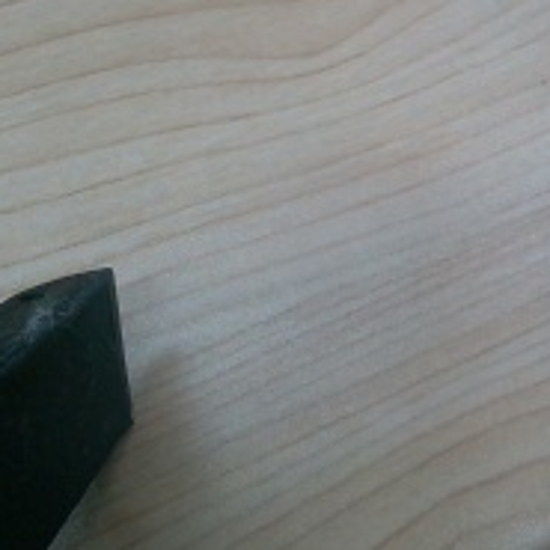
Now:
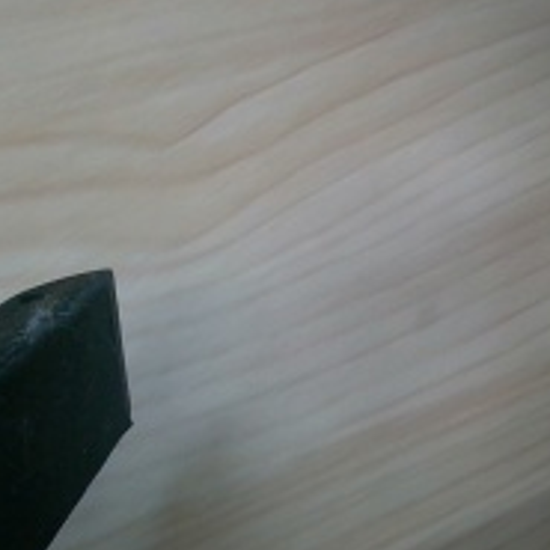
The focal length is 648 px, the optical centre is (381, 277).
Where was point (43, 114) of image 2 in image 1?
out of view
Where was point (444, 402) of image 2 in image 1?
out of view
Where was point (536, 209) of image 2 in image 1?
out of view
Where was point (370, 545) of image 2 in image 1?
[545, 317]
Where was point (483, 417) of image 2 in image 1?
out of view
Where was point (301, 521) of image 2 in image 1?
[473, 297]
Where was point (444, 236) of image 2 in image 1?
out of view
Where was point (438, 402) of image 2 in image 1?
out of view
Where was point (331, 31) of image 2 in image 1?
out of view
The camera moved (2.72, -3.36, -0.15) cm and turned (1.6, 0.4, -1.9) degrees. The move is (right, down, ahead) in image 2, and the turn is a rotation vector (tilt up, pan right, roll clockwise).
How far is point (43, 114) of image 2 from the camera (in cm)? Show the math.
Match in image 1: out of view, so can't triangulate
Depth: about 14.1 cm
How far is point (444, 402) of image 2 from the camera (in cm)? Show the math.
Match in image 1: out of view, so can't triangulate
Depth: about 11.6 cm
